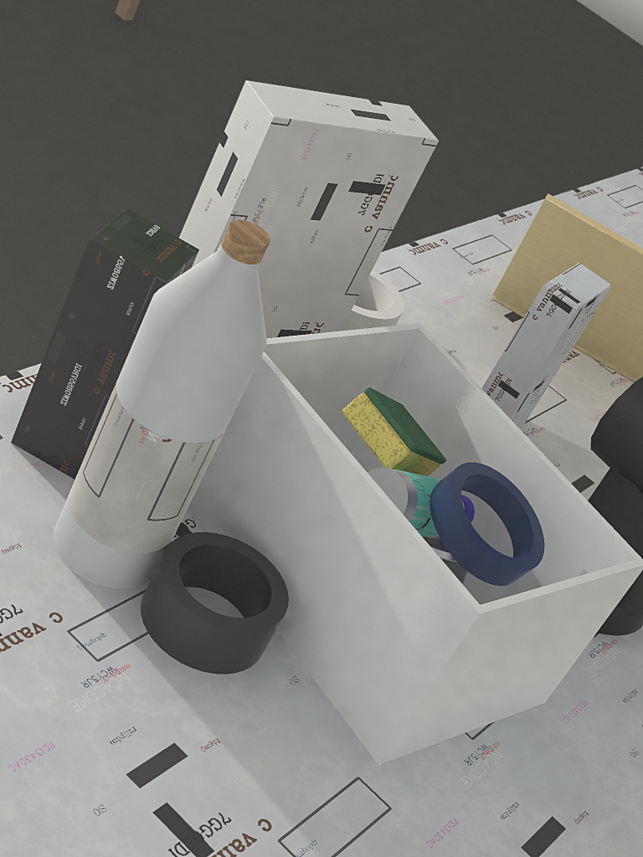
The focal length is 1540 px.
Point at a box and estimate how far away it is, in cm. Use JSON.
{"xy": [96, 336], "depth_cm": 120.2}
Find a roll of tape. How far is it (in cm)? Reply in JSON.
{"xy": [203, 627], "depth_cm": 114.2}
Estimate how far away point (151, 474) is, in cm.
112.8
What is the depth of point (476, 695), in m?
1.19
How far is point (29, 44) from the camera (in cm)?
374.9
